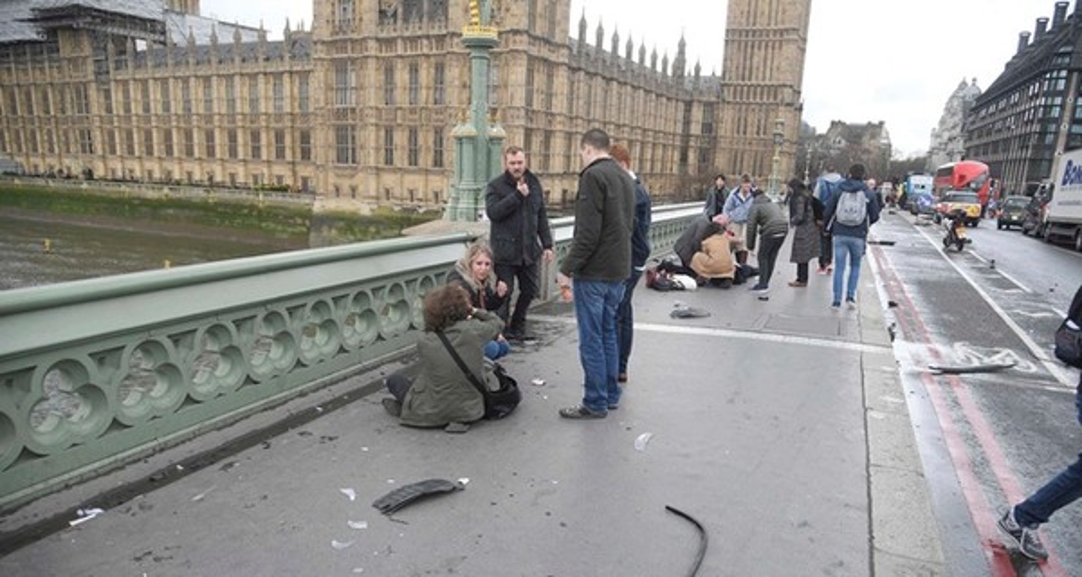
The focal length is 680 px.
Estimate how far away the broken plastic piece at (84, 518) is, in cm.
331.6
